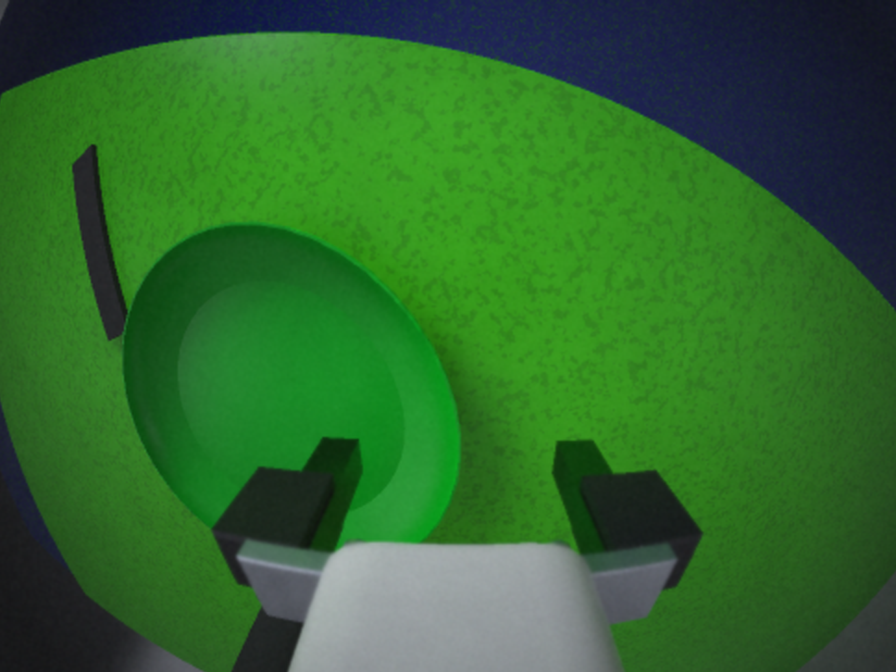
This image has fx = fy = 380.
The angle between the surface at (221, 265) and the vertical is 66°.
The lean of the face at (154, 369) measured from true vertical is 62°.
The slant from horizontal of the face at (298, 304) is 0°.
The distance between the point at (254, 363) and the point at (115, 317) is 14 centimetres.
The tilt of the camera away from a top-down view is 16°.
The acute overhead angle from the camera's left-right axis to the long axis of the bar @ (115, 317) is 75°.
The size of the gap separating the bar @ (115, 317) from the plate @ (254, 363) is 3 centimetres.
